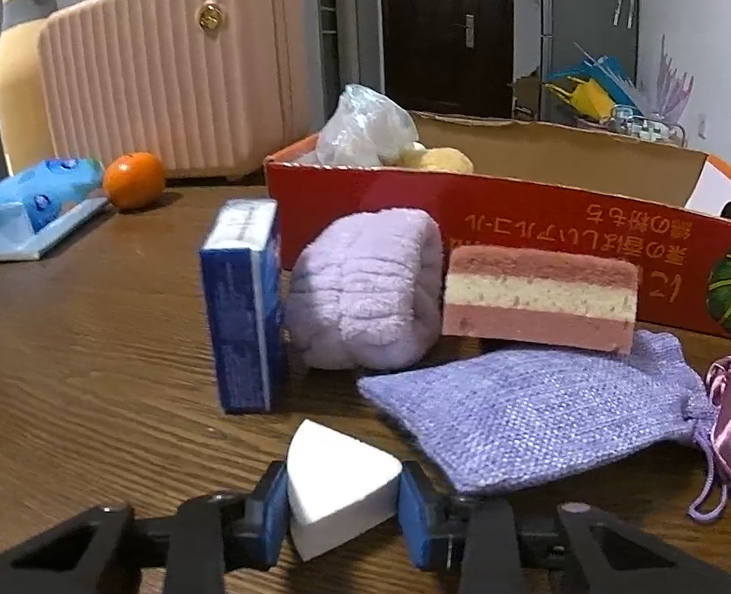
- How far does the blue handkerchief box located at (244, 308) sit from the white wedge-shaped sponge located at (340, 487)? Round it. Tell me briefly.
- The distance is about 3 in.
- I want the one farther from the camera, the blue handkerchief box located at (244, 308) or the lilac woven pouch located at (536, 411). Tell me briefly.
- The blue handkerchief box is further.
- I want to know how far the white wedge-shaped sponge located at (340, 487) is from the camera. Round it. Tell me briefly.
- Its depth is about 5 in.
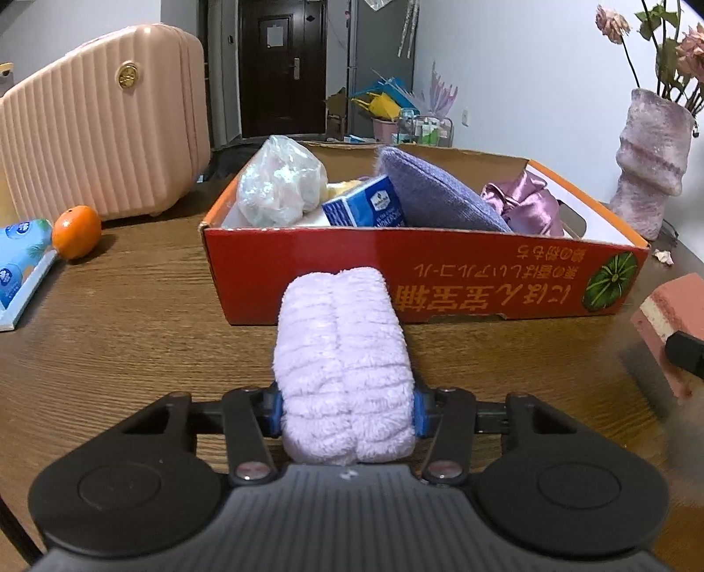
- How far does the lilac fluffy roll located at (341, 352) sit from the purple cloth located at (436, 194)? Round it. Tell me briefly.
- The distance is about 4 in.
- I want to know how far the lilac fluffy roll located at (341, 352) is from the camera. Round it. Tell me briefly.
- Its depth is about 5 in.
